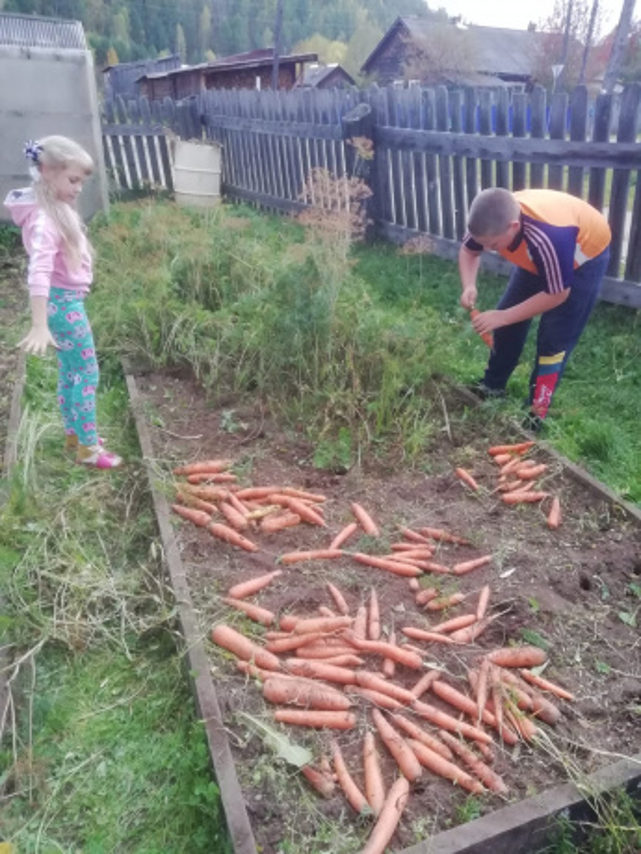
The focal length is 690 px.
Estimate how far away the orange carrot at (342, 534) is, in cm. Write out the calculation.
Edges: (355, 522), (331, 549)
Actual size ≈ 19.2 cm
Apparent size = √((355 − 331)² + (549 − 522)²) = 36 px
Distance from the camera = focal length × actual size ÷ apparent size = 690 × 19.2 ÷ 36 = 368.0 cm
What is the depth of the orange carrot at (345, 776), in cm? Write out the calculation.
Edges: (330, 744), (366, 813)
Actual size ≈ 26.0 cm
Apparent size = √((366 − 330)² + (813 − 744)²) = 78 px
Distance from the camera = focal length × actual size ÷ apparent size = 690 × 26.0 ÷ 78 = 230.0 cm
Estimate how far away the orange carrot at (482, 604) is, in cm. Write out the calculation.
Edges: (486, 584), (479, 620)
Actual size ≈ 16.4 cm
Apparent size = √((486 − 479)² + (620 − 584)²) = 37 px
Distance from the camera = focal length × actual size ÷ apparent size = 690 × 16.4 ÷ 37 = 305.8 cm
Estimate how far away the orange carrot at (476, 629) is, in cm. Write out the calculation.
Edges: (451, 638), (495, 615)
Actual size ≈ 21.2 cm
Apparent size = √((495 − 451)² + (638 − 615)²) = 50 px
Distance from the camera = focal length × actual size ÷ apparent size = 690 × 21.2 ÷ 50 = 292.6 cm
